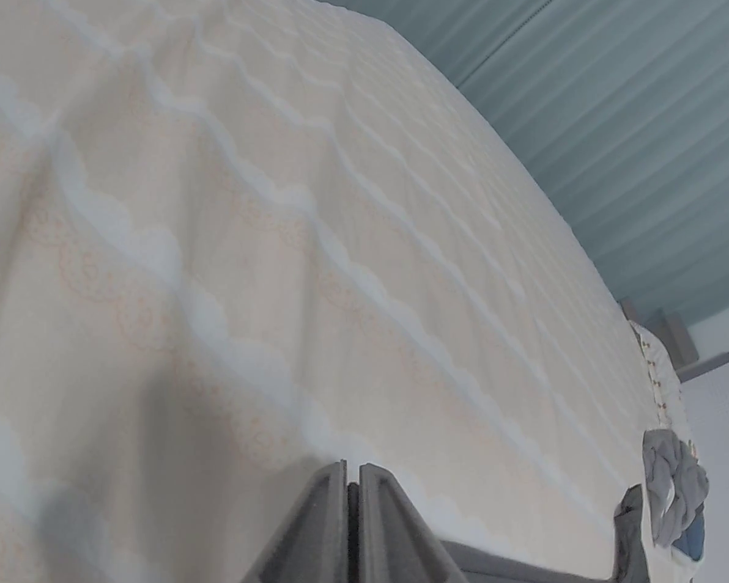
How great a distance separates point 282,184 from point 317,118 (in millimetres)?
94

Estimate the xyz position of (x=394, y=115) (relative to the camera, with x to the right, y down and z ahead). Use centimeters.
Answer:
(3.5, -19.9, 33.4)

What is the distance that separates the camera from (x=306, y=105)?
0.22 meters

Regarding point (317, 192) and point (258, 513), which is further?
point (317, 192)

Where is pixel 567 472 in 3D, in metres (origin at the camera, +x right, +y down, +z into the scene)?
(0.177, 0.153, 0.220)

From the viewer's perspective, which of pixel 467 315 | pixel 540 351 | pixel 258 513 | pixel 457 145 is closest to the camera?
pixel 258 513

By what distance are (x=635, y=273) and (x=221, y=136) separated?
5.847ft

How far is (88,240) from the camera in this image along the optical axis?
8.6 centimetres

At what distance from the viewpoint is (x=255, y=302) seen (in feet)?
0.39

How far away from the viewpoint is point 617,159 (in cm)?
101.8

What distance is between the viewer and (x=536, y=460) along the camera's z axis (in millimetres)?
195

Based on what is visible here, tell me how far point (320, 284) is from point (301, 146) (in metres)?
0.10

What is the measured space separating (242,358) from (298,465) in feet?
0.14

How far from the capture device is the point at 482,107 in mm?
1111

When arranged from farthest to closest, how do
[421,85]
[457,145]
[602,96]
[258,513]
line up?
[602,96] > [421,85] > [457,145] > [258,513]

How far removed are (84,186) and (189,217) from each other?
0.144 feet

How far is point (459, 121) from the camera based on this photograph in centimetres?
57.9

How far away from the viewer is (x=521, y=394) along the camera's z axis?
0.725ft

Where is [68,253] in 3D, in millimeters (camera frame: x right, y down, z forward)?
(-97, -14, 80)

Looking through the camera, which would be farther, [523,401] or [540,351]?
[540,351]

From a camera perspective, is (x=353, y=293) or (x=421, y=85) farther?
(x=421, y=85)

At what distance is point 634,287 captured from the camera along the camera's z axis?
1307 mm

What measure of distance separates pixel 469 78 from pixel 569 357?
3.798ft
